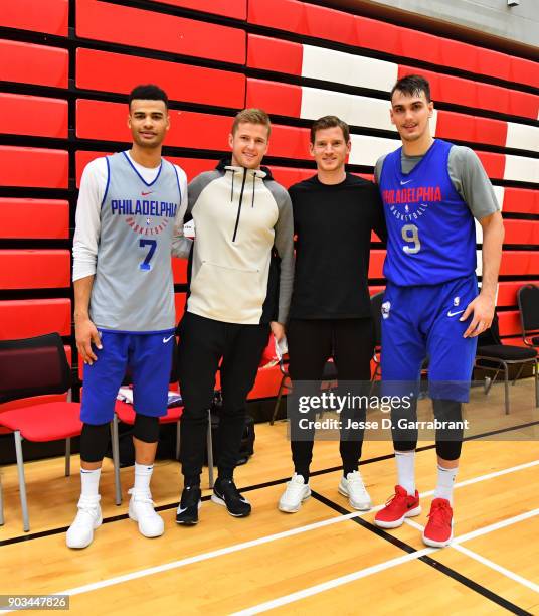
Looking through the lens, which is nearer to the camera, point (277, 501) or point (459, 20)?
point (277, 501)

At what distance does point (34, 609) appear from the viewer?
2074mm

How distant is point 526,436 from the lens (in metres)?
4.20

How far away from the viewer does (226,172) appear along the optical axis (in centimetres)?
267

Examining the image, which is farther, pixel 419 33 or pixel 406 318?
pixel 419 33

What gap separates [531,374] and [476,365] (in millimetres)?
995

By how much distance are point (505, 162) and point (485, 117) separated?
1.56 feet

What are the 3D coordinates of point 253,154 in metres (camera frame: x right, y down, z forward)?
(-0.07, -0.68, 2.61)

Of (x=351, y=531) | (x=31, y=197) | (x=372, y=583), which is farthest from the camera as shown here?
(x=31, y=197)

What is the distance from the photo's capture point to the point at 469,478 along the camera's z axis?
3396 millimetres

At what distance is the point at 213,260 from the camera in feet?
8.63

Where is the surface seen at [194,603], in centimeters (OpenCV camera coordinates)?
(-27, 107, 213)

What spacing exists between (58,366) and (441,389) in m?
1.95

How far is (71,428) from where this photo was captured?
2.74 metres

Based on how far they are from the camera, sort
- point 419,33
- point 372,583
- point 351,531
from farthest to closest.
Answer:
1. point 419,33
2. point 351,531
3. point 372,583

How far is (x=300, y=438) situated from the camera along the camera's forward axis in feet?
9.50

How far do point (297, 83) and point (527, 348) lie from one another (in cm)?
281

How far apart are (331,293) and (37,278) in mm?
1846

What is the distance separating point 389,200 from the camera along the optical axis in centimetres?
267

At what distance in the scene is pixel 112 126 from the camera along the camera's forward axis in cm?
363

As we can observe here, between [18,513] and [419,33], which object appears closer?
[18,513]

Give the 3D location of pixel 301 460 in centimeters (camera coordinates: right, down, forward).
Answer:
(16, 76, 293)

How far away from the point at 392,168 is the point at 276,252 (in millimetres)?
660
